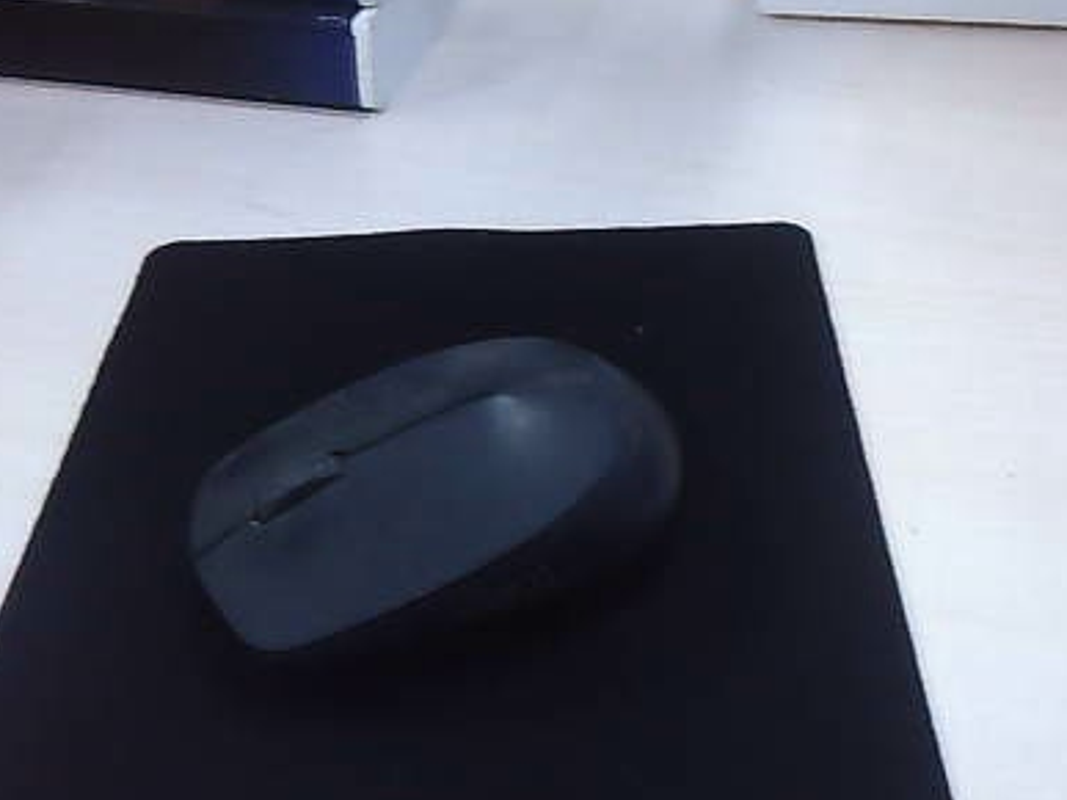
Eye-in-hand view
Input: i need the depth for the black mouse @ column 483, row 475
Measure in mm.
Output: 236 mm
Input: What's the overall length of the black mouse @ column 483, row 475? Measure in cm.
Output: 9.8 cm
